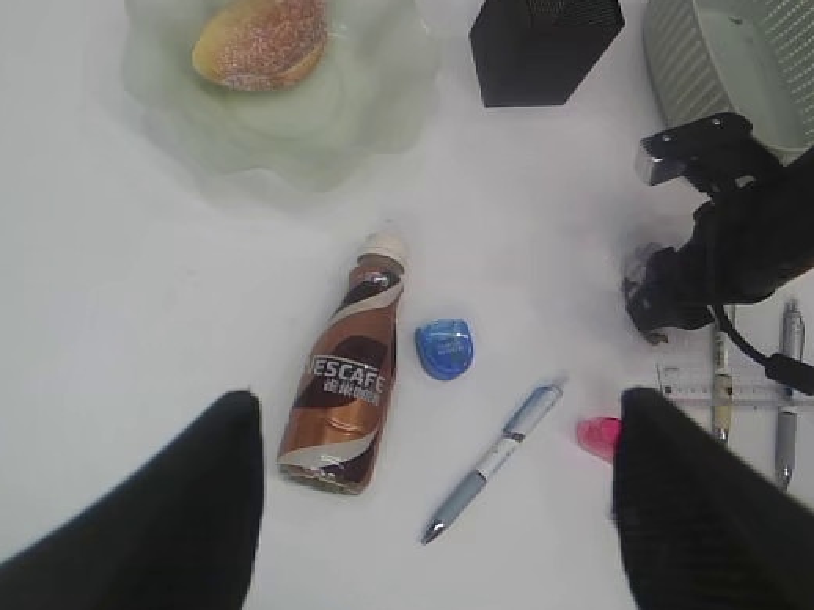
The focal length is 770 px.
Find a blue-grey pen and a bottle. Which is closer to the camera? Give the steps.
Blue-grey pen: pixel (546, 396), depth ≈ 53.5 cm
Bottle: pixel (348, 381), depth ≈ 45.7 cm
Comparison: 45.7 < 53.5
Answer: bottle
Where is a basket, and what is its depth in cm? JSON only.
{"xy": [756, 30], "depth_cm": 71.3}
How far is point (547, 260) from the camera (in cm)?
58.3
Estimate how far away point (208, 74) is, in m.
0.530
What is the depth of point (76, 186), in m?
0.522
